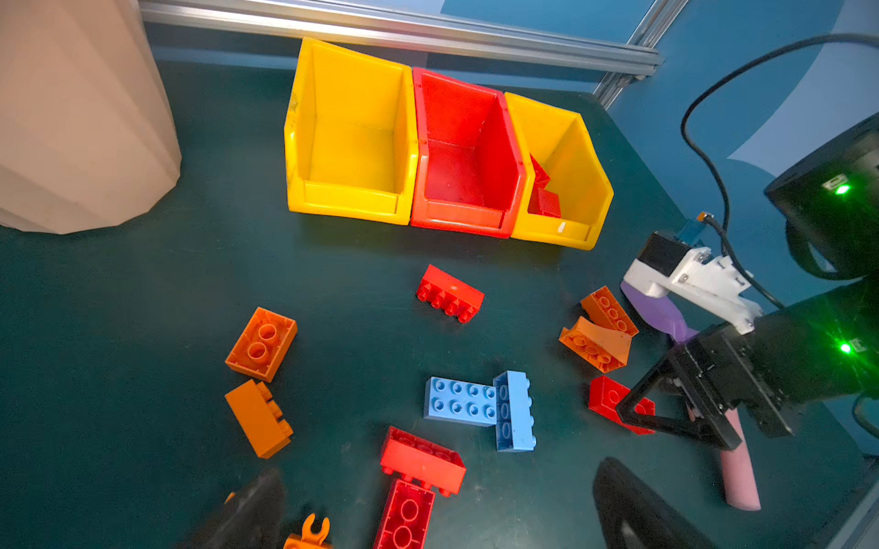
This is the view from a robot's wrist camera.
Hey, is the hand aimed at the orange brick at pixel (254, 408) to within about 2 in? No
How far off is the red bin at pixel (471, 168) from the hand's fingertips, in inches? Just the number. 15.9
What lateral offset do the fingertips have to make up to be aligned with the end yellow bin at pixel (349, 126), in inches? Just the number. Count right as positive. -4.0
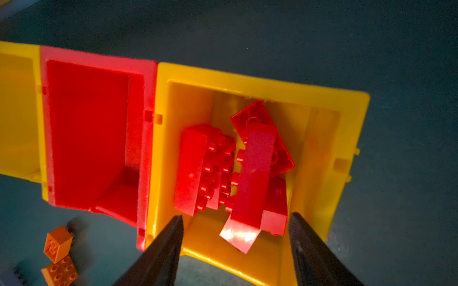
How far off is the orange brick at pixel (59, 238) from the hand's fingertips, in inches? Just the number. 14.3
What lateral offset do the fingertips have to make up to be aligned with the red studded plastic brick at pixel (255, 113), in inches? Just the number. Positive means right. 1.0
